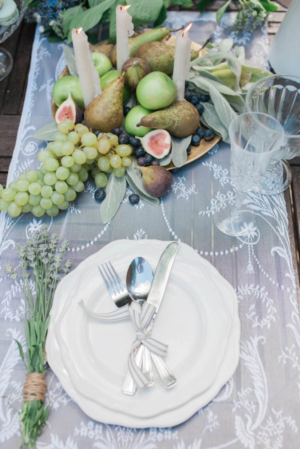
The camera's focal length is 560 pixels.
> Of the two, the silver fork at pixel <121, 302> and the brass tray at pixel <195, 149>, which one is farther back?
The brass tray.
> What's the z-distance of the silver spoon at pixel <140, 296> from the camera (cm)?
81.7 cm.
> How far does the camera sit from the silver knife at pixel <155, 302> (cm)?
80.9 cm.
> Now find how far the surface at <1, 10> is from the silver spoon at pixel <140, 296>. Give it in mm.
583 mm.
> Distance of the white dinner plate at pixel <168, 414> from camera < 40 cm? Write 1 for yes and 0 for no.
0
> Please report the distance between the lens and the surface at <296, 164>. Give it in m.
0.991 m.
